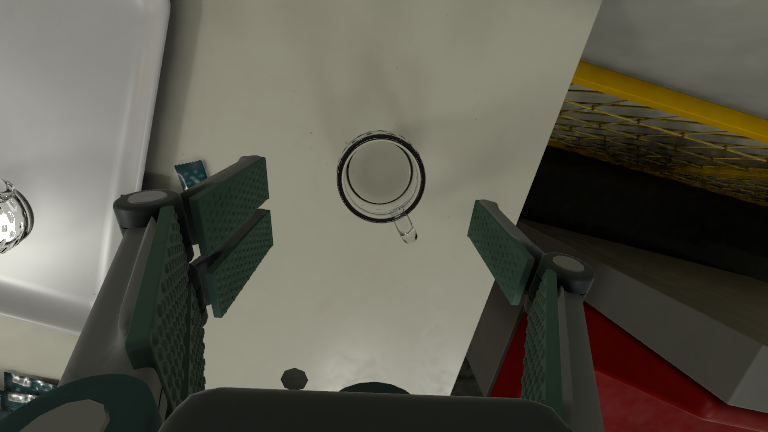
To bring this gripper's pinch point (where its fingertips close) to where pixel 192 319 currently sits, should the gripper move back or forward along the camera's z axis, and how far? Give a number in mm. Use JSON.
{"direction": "back", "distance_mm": 73}

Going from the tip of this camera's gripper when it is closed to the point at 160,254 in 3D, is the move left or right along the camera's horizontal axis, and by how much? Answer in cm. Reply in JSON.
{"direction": "left", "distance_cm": 5.2}

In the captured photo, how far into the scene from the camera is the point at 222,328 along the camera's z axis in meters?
0.339

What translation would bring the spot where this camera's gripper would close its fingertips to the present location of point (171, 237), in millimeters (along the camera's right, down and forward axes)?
(-57, 4, -88)

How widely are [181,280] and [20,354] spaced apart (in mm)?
455

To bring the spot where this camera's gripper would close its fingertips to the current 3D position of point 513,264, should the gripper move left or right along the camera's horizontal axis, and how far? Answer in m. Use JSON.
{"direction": "right", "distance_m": 0.067}

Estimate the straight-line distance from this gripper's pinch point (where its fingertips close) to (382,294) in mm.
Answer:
183

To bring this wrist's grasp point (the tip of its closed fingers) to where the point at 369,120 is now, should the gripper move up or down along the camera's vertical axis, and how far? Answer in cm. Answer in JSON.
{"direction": "up", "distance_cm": 9.8}

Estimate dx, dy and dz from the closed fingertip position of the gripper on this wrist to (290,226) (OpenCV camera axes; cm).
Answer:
(-9.4, 0.9, 13.9)

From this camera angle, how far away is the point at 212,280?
0.412 ft

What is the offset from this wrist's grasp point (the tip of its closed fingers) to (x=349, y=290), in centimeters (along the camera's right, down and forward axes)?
(-3.2, 8.3, 15.8)

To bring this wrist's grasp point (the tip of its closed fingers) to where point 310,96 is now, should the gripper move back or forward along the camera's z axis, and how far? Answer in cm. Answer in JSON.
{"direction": "forward", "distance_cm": 11.0}

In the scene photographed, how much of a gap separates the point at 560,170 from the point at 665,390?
829 mm

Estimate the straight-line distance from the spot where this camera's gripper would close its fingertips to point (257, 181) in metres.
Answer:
0.068

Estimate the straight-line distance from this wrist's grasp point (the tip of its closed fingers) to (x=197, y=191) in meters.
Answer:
0.090

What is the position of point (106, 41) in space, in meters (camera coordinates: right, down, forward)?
(-0.255, -0.160, 0.267)

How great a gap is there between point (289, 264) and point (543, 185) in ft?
3.676

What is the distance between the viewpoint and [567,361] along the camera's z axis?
0.254 ft

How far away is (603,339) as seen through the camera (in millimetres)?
627

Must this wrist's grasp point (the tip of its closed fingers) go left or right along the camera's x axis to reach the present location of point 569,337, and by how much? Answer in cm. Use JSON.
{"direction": "right", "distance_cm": 6.6}
